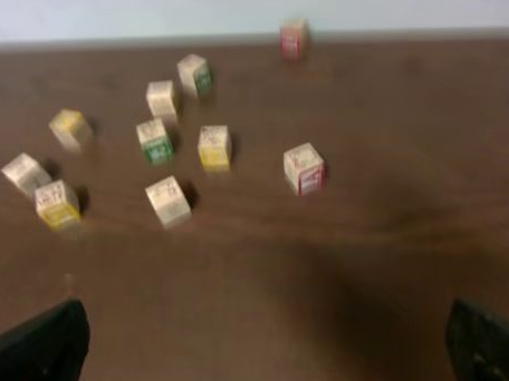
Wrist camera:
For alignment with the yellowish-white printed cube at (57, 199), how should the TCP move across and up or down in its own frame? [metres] 0.203 left, 0.078 down
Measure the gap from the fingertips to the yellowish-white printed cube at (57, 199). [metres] 0.332
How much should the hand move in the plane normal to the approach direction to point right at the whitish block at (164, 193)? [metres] 0.094 left, 0.068 down
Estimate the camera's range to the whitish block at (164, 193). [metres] 0.346
